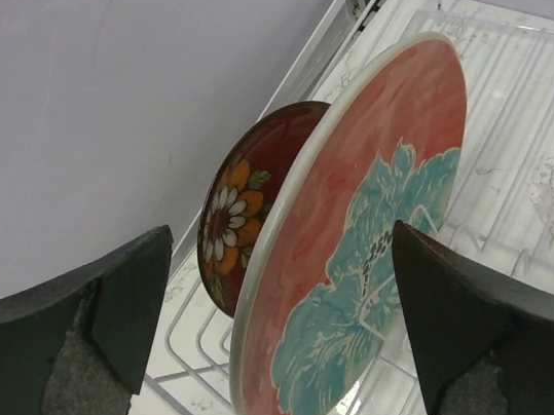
<question>If the dish rack located at (527, 215) swapped spots with whatever lies at the centre of the frame, would the dish rack located at (527, 215) head left or right?</question>
<answer>left</answer>
<question>If you covered the half of the photo that doesn't show the part of the dish rack located at (527, 215), which half would stay visible, right or left?</question>
<answer>right</answer>
